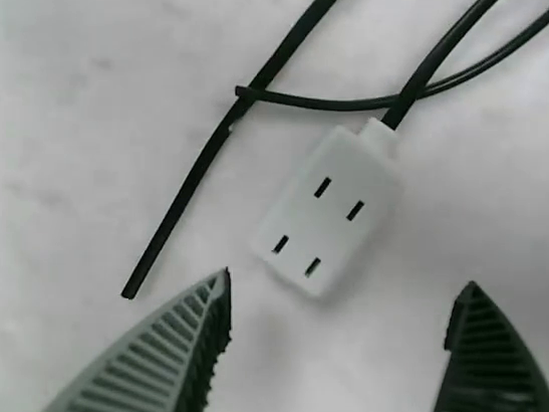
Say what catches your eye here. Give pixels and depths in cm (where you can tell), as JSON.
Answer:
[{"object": "outlet socket", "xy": [327, 212], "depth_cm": 16.1}, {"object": "black cable", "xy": [319, 104]}]

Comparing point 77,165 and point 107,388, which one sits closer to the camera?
point 107,388

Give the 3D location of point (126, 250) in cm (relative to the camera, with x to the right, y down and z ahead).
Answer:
(-5.8, 1.8, 17.6)

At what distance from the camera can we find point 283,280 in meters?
0.170

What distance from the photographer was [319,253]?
16.3cm

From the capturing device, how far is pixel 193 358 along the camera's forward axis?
94 millimetres

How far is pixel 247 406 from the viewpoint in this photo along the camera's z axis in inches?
7.25

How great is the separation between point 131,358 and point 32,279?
0.118m

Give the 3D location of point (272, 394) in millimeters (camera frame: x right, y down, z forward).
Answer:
(-1, 75, 181)

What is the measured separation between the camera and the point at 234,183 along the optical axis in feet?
0.540

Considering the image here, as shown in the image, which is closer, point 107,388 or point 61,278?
point 107,388

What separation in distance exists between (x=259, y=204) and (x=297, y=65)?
50 millimetres

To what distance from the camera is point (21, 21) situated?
0.533ft

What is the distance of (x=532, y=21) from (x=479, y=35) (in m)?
0.016

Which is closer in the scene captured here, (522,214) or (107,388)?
(107,388)

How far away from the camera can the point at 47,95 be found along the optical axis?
6.58 inches

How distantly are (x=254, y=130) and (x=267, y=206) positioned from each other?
2.8 centimetres

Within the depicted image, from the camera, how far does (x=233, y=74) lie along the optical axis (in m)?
0.156
